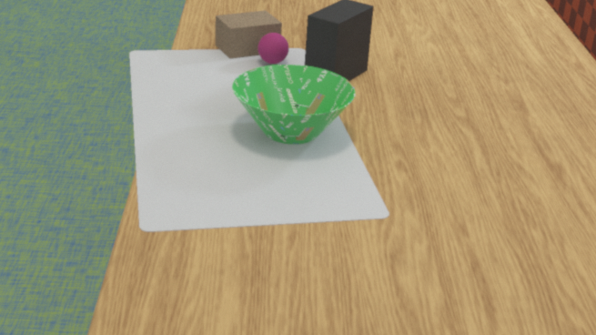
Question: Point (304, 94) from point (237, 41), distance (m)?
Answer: 0.18

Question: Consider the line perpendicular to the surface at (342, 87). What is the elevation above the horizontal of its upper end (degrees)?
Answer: 34

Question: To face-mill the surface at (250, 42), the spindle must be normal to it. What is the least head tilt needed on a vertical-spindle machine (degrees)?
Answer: 90

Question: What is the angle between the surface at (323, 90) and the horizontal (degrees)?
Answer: 55

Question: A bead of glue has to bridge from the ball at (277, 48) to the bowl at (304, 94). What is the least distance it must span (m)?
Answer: 0.12

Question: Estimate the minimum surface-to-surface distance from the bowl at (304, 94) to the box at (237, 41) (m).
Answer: 0.15

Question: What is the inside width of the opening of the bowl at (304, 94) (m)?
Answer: 0.13

